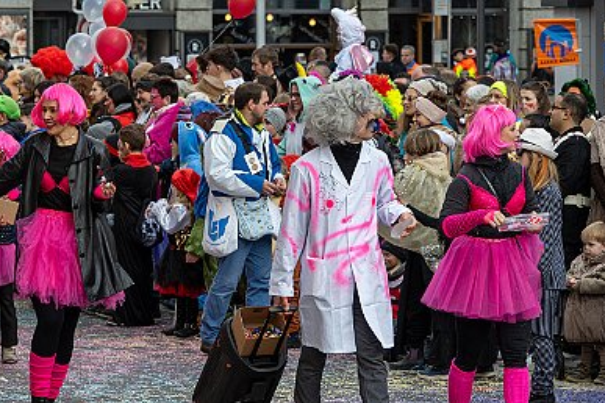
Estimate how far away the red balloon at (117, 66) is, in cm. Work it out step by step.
Endpoints: (108, 66), (128, 66)
Physical span: about 23.8 cm
Apparent span = 128 - 108 = 20 px
Focal length: about 1850 px
Depth = focal length * physical span / apparent span = 1850 * 23.8 / 20 = 2201.5 cm
